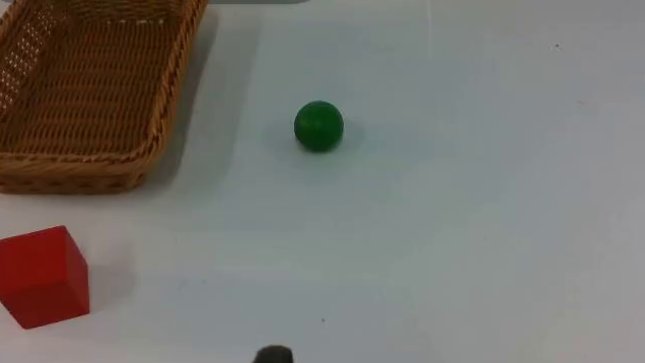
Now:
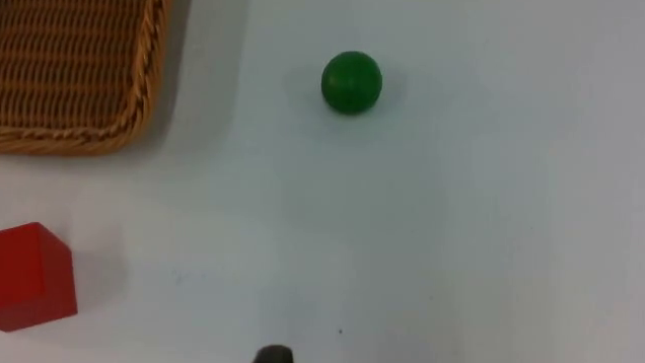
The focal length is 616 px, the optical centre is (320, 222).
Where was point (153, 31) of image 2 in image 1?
[169, 91]
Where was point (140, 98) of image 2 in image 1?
[156, 135]
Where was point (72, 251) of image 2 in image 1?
[88, 265]
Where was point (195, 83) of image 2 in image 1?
[200, 141]
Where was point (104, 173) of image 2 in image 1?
[120, 207]
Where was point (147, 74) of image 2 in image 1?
[163, 118]
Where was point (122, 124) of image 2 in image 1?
[140, 151]
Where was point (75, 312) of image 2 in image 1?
[87, 312]
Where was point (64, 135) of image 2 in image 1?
[92, 159]
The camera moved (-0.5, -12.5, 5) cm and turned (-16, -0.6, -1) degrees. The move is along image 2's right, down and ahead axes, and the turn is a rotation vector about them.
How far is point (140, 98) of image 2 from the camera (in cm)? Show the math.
Match in image 1: (156, 135)
Lens distortion: small
Corrected for the turn = (156, 135) rotated by (16, 0.6, 1) degrees = (153, -55)
Shift in y = -55 − 98 = -153 px
Pixels from centre = -55 − 222 = -277 px
Depth = (focal length × move down − pixels from centre × move ahead) ÷ shift = (616 × (-12.5) − (-277) × 5) ÷ (-153) = (-7700 − (-1385)) ÷ (-153) = -6315 ÷ (-153) = 41.3 cm
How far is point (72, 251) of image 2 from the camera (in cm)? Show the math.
Match in image 1: (88, 265)
Lens distortion: small
Corrected for the turn = (88, 265) rotated by (16, 0.6, 1) degrees = (91, 87)
Shift in y = 87 − 251 = -164 px
Pixels from centre = 87 − 222 = -135 px
Depth = (focal length × move down − pixels from centre × move ahead) ÷ shift = (616 × (-12.5) − (-135) × 5) ÷ (-164) = (-7700 − (-675)) ÷ (-164) = -7025 ÷ (-164) = 42.8 cm
